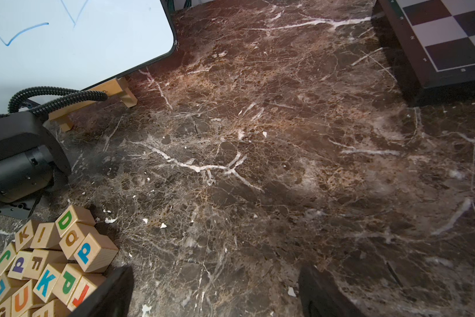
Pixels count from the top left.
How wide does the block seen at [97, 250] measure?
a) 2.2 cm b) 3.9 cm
b

